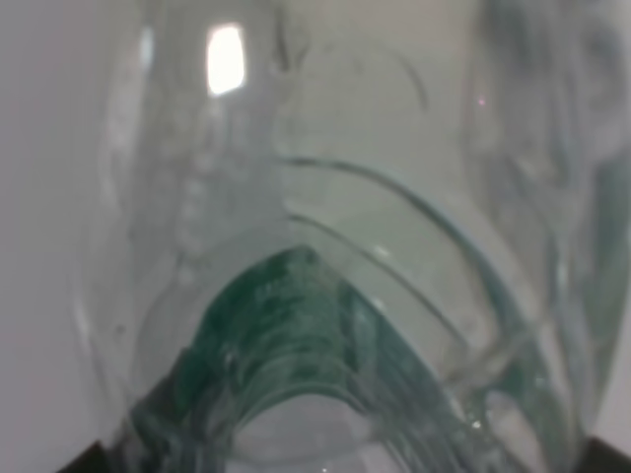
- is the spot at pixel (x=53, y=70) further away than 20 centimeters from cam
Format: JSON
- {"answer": true}
